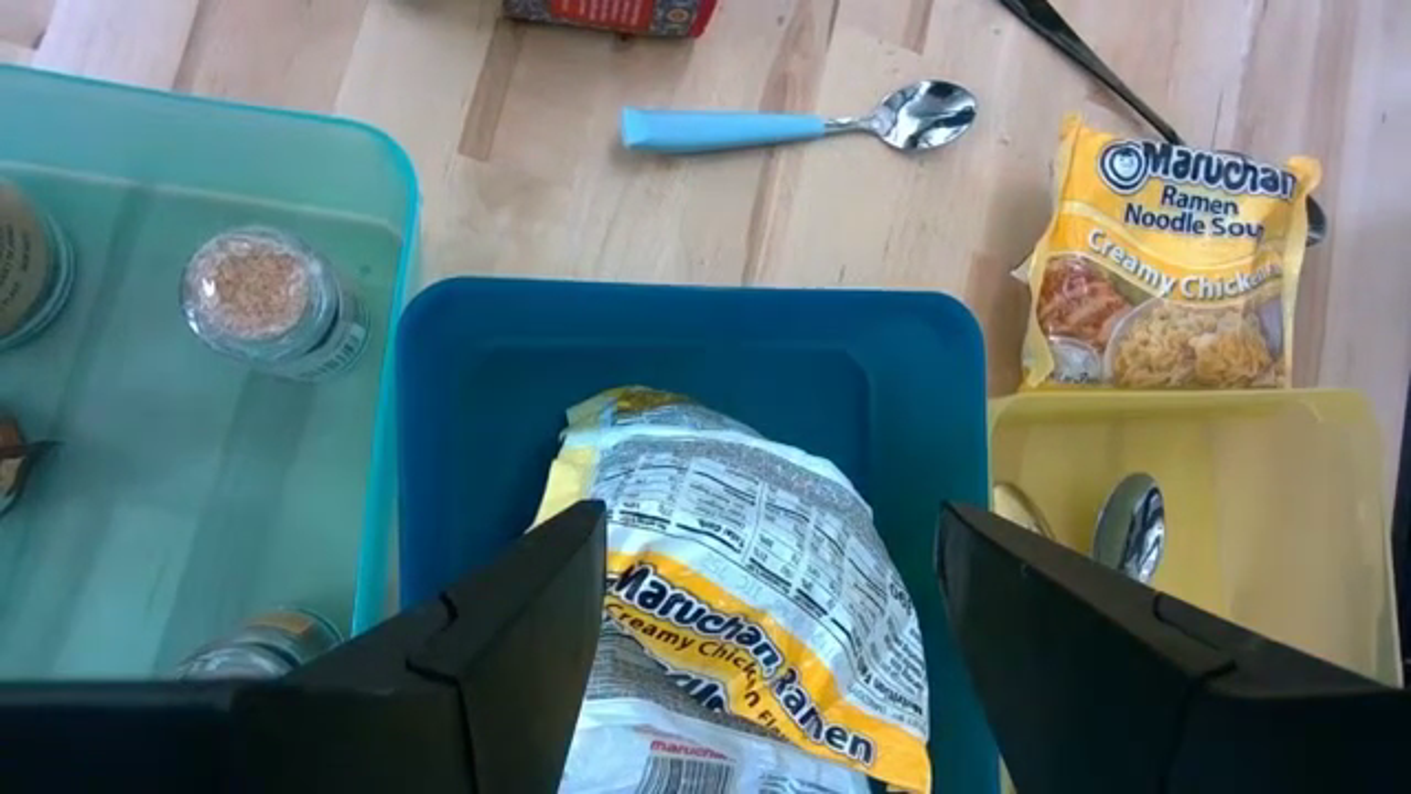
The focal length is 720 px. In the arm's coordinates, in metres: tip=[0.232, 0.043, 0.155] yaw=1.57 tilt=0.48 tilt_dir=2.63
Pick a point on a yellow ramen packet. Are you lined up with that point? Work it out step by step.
Yellow ramen packet: pixel (750, 576)
Going straight down, the gripper lands at: (678, 497)
Offset right in the image ≈ 0.018 m
Offset up in the image ≈ -0.020 m
Image right, in the arm's axes = (cos(yaw), sin(yaw)) = (cos(1.57), sin(1.57)) = (0.001, 1.000)
Image up, in the arm's axes = (-sin(yaw), cos(yaw)) = (-1.000, 0.001)
Move = offset right · image right + offset up · image up = 0.018 · (0.001, 1.000) + (-0.020) · (-1.000, 0.001) = (0.020, 0.018) m
Goal = tip + move = (0.232, 0.043) + (0.020, 0.018) = (0.252, 0.061) m
Length of the move = √(0.020² + 0.018²) = 0.027 m
Lined up (within 0.02 m)? 0.027 ≥ 0.02, so no
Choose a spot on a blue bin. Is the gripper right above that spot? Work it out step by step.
Blue bin: pixel (686, 331)
Going straight down, the gripper lands at: (678, 497)
Offset right in the image ≈ 0.020 m
Offset up in the image ≈ 0.057 m
Image right, in the arm's axes = (cos(yaw), sin(yaw)) = (cos(1.57), sin(1.57)) = (0.001, 1.000)
Image up, in the arm's axes = (-sin(yaw), cos(yaw)) = (-1.000, 0.001)
Move = offset right · image right + offset up · image up = 0.020 · (0.001, 1.000) + 0.057 · (-1.000, 0.001) = (-0.057, 0.020) m
Goal = tip + move = (0.232, 0.043) + (-0.057, 0.020) = (0.175, 0.063) m
Length of the move = √((-0.057)² + 0.020²) = 0.060 m
Lined up (within 0.02 m)? 0.060 ≥ 0.02, so no
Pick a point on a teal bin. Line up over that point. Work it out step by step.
Teal bin: pixel (133, 442)
Going straight down, the gripper lands at: (678, 497)
Offset right in the image ≈ -0.165 m
Offset up in the image ≈ 0.016 m
Image right, in the arm's axes = (cos(yaw), sin(yaw)) = (cos(1.57), sin(1.57)) = (0.001, 1.000)
Image up, in the arm's axes = (-sin(yaw), cos(yaw)) = (-1.000, 0.001)
Move = offset right · image right + offset up · image up = -0.165 · (0.001, 1.000) + 0.016 · (-1.000, 0.001) = (-0.016, -0.165) m
Goal = tip + move = (0.232, 0.043) + (-0.016, -0.165) = (0.216, -0.122) m
Length of the move = √((-0.016)² + (-0.165)²) = 0.166 m
Lined up before the move (within 0.02 m)? 0.166 ≥ 0.02, so no
